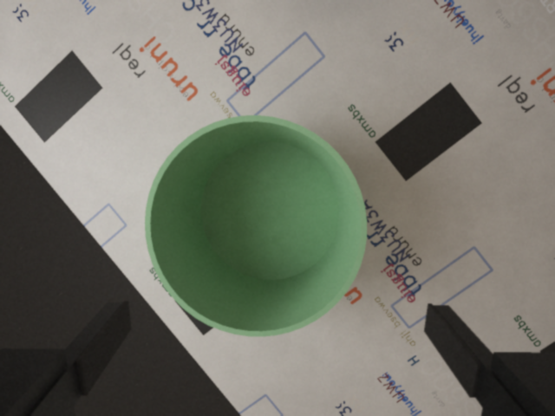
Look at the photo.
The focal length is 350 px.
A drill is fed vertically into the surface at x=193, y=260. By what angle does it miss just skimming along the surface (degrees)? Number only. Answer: 3
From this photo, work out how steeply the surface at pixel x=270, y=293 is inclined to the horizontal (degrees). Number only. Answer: 86
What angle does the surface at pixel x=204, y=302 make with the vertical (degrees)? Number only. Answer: 2
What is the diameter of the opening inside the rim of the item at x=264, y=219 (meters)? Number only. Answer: 0.171
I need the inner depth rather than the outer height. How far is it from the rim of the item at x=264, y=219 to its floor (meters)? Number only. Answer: 0.118
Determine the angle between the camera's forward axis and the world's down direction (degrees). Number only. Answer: 8
